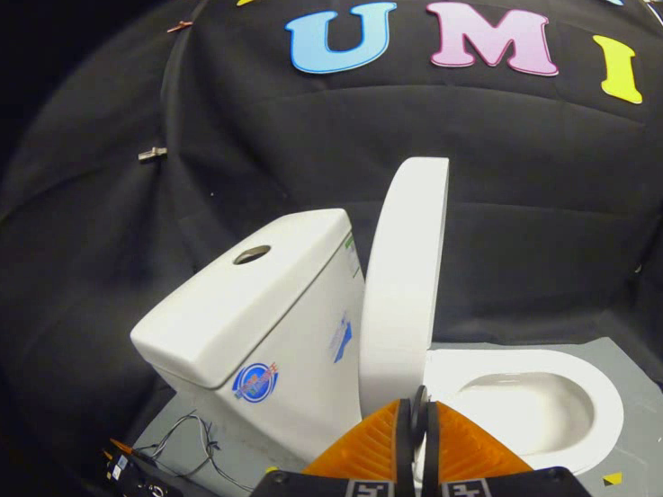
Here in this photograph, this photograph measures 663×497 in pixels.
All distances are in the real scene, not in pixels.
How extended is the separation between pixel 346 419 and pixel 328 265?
0.840 ft

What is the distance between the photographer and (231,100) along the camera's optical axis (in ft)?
2.648

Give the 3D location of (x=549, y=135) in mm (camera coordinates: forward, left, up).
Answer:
(584, -545, 383)

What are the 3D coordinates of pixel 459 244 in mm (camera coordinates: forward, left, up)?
(821, -377, 18)

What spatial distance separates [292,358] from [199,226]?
92.7 centimetres

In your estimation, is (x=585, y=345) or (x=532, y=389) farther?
(x=585, y=345)

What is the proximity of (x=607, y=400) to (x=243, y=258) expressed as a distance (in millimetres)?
622

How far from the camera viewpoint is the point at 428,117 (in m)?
0.679

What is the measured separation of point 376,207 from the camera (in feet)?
2.782

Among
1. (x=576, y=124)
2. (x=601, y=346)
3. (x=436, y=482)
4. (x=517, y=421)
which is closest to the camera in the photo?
(x=436, y=482)

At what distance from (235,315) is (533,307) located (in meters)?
1.017

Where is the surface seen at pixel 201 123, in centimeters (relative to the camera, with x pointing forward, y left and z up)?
(87.0, 49.1, 49.6)

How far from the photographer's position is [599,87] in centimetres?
45.2

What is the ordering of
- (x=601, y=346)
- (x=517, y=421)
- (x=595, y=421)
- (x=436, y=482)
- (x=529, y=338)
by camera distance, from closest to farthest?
(x=436, y=482) < (x=595, y=421) < (x=517, y=421) < (x=601, y=346) < (x=529, y=338)

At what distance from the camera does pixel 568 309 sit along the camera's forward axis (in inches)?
31.99

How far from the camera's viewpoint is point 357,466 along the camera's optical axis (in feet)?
0.244

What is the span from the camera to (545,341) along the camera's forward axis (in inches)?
32.89

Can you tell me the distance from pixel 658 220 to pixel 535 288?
57.8 centimetres

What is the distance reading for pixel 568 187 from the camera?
62.5cm

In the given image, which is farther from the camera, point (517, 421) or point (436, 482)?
point (517, 421)

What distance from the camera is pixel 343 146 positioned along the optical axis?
78.7 centimetres

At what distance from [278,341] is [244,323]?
0.051 m
